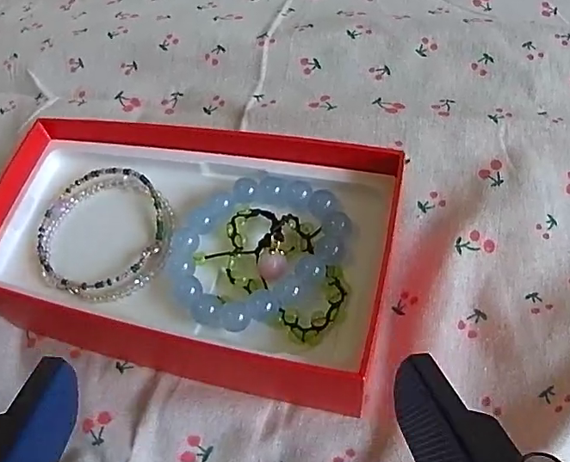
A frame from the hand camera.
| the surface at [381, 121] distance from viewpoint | 27 cm |
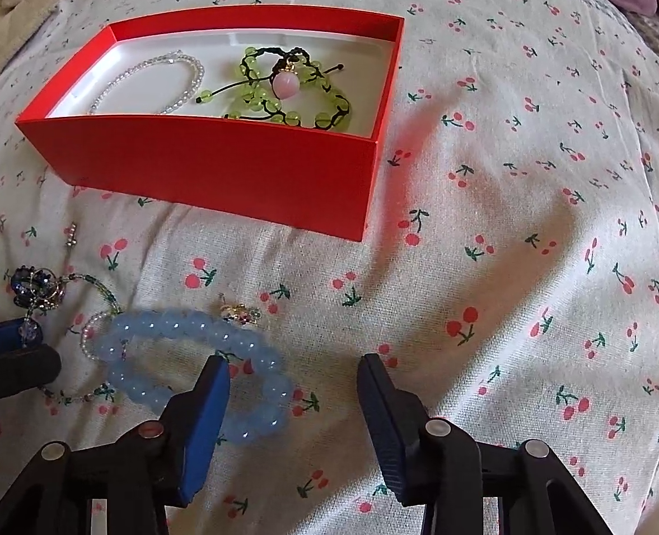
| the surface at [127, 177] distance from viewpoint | 14 cm |
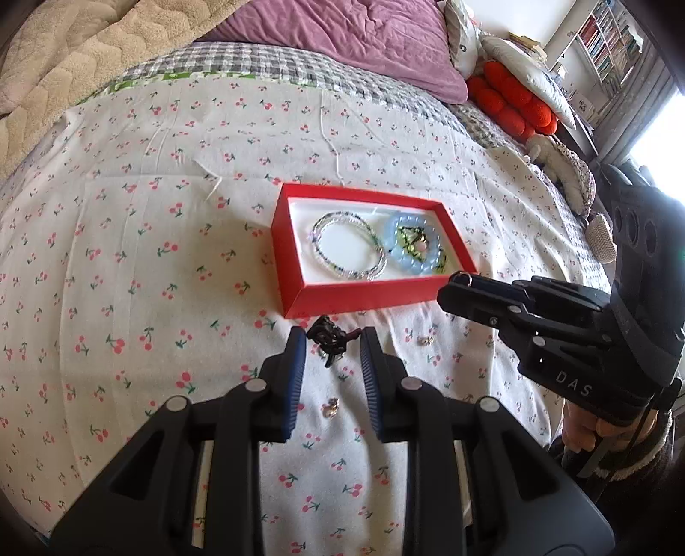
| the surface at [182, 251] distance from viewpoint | 19 cm |
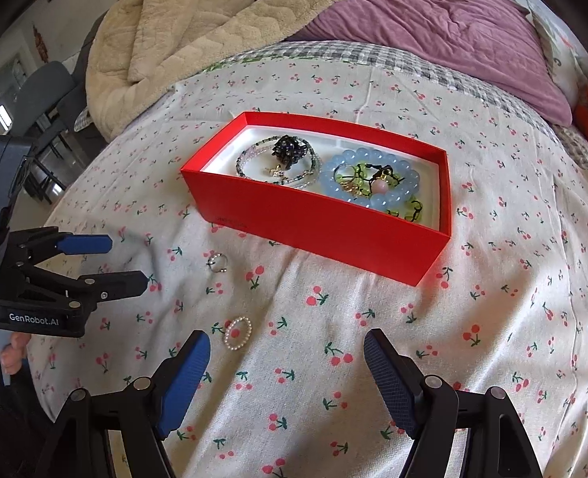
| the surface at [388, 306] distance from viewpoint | 15 cm |
